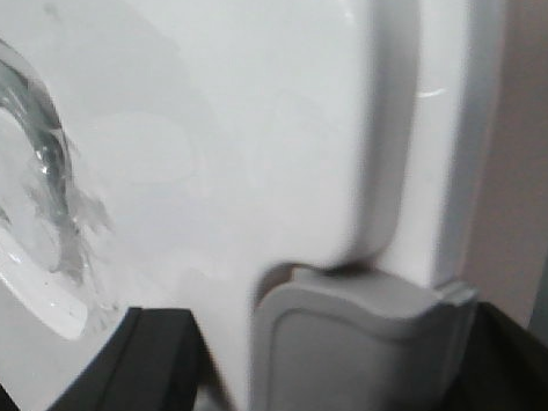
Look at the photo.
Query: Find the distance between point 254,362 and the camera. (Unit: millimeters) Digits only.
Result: 99
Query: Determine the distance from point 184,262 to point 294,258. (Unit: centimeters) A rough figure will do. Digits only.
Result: 3
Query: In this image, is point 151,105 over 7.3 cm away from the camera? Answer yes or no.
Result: Yes.
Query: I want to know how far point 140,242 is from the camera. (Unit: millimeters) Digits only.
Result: 125
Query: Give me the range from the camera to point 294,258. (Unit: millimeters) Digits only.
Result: 89
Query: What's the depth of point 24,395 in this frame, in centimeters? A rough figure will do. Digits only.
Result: 27
